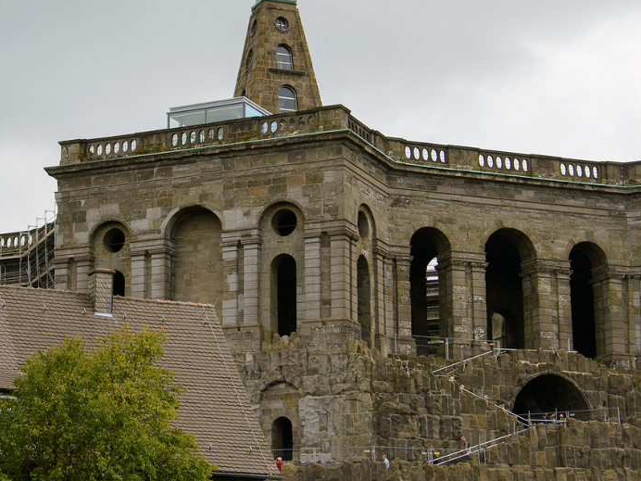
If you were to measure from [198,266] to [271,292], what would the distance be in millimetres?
2898

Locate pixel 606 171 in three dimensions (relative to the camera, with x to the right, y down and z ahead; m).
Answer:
(10.49, -2.54, 57.40)

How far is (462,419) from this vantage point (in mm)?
45284

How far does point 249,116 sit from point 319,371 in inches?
448

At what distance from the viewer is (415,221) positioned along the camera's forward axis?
5442 centimetres

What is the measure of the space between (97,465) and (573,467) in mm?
16640

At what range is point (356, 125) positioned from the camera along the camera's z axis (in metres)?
51.4

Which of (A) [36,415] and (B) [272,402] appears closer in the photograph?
(A) [36,415]

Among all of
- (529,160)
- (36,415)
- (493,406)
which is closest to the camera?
(36,415)

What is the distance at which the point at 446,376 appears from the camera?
4868cm

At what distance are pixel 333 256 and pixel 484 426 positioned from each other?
25.4 feet

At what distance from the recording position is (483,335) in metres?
53.7

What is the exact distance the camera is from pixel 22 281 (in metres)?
60.6

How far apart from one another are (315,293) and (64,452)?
1930cm

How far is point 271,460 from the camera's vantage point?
36417 millimetres

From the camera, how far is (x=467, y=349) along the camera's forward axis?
5285 centimetres

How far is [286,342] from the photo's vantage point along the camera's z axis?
48.5 metres

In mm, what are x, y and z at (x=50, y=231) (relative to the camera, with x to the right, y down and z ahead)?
(-10280, -342, 57852)

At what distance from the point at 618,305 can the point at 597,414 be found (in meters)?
6.89

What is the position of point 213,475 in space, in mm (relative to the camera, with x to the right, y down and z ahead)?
(-2370, 5187, 33942)

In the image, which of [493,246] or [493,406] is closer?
[493,406]

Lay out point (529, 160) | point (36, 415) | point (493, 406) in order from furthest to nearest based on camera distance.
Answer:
point (529, 160), point (493, 406), point (36, 415)
